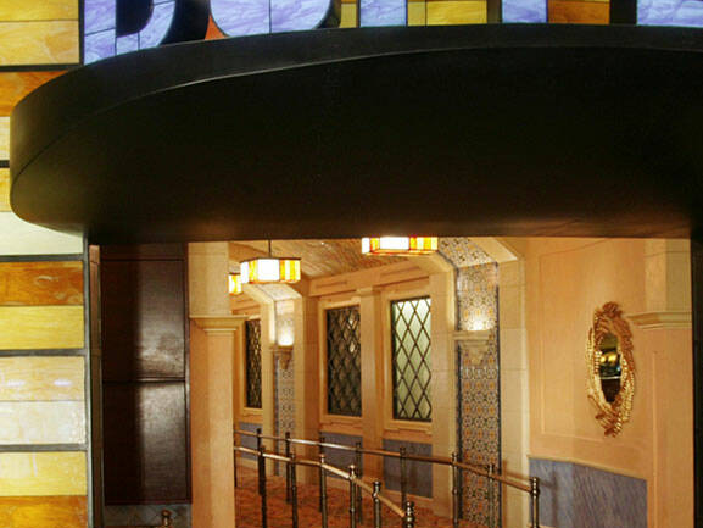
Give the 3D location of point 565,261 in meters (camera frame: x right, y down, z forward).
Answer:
(1.93, -0.02, 8.82)

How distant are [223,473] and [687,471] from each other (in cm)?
314

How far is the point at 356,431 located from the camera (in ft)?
43.0

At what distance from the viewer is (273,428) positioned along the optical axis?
15347 millimetres

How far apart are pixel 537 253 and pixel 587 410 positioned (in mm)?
1759

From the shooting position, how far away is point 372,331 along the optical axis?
492 inches

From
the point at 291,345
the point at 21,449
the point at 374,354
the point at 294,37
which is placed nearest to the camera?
the point at 294,37

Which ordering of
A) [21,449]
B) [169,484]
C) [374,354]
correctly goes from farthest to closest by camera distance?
[374,354]
[169,484]
[21,449]

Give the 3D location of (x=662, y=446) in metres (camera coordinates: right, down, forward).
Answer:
(2.16, 1.27, 6.74)

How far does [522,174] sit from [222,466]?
401 centimetres

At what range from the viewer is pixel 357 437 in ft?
42.7

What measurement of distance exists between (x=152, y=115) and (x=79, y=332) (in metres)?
1.93

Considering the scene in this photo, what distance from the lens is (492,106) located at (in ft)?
8.47

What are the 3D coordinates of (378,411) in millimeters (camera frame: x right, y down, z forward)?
(343, 1834, 12356)

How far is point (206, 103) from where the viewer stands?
2554mm

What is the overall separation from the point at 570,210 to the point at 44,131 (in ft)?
6.90

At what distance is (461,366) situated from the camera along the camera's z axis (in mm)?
10535

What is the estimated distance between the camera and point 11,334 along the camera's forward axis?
434 cm

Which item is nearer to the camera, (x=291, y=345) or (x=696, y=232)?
(x=696, y=232)

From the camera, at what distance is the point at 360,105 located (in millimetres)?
2585

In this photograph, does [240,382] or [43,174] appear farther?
[240,382]

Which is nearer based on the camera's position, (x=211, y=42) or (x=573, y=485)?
(x=211, y=42)

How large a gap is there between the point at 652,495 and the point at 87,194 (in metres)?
4.85
